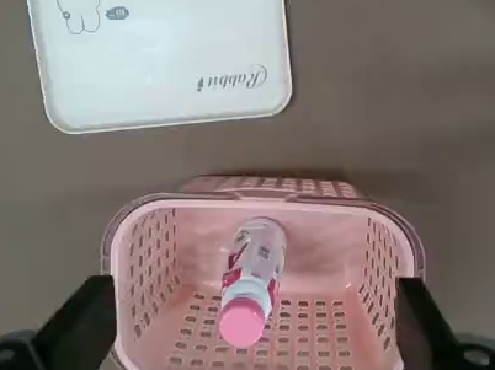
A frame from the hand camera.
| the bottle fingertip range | 0.299 meters |
